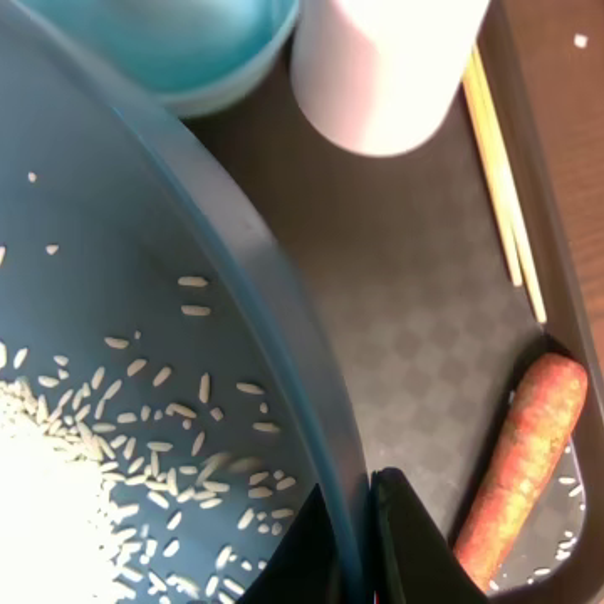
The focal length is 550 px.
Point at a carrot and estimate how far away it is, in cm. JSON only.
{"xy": [551, 391], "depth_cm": 22.6}
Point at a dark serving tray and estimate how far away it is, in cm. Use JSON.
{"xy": [380, 223], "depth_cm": 24.8}
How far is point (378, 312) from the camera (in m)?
0.245
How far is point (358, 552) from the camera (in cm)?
6.6
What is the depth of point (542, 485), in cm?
22.8
